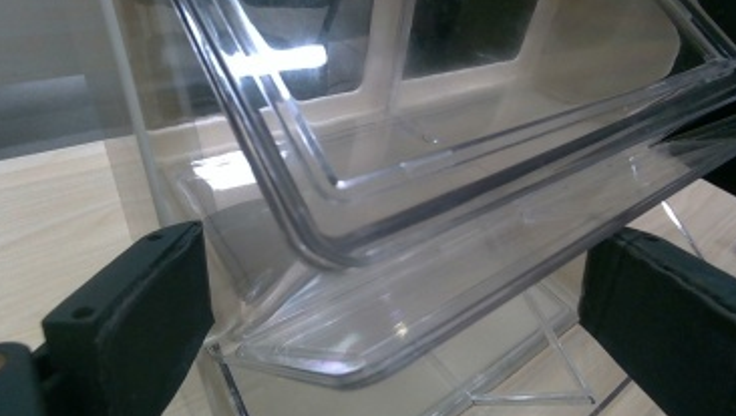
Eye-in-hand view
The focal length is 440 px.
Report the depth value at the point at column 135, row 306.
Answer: ~2.6 inches
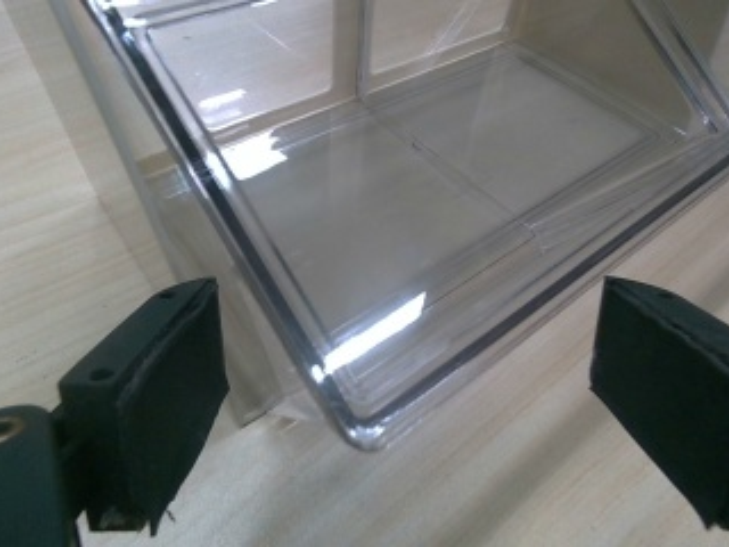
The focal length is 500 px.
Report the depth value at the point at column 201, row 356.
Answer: ~3.4 inches
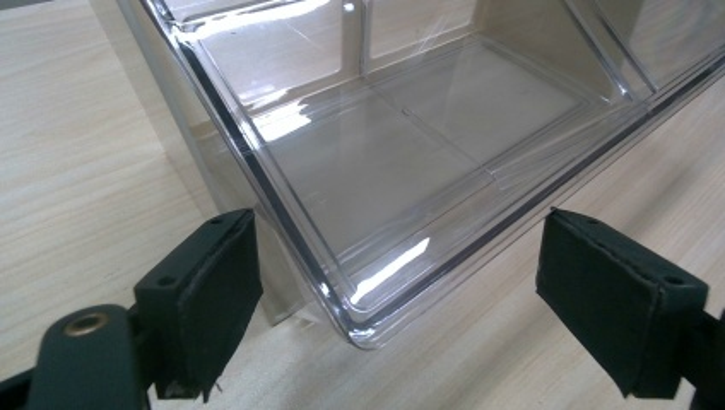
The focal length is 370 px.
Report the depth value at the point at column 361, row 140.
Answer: ~8.7 inches
